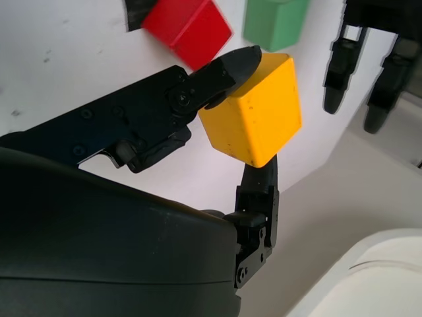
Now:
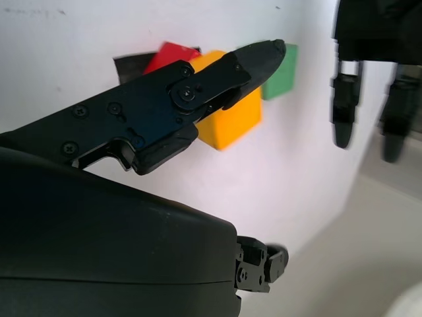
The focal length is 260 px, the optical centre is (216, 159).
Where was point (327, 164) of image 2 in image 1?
[318, 119]
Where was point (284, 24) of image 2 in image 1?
out of view
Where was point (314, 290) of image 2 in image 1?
[286, 231]
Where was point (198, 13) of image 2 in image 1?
out of view
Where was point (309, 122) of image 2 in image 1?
[308, 77]
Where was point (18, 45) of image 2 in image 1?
out of view
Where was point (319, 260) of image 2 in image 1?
[295, 206]
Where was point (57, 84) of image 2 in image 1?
[64, 15]
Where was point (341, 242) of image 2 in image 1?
[318, 192]
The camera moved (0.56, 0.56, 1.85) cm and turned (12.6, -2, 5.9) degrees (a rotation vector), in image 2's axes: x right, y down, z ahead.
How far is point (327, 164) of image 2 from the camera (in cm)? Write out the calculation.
Match in image 1: (318, 119)
Lens distortion: small
Corrected for the turn = (318, 119) rotated by (-12.6, 2, -5.9) degrees = (325, 166)
Disparity in x = 325 - 327 = -2 px, too small to triangulate
Depth ≈ 63.9 cm
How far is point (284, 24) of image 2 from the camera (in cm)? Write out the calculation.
Match in image 1: out of view, so can't triangulate
Depth ≈ 31.8 cm
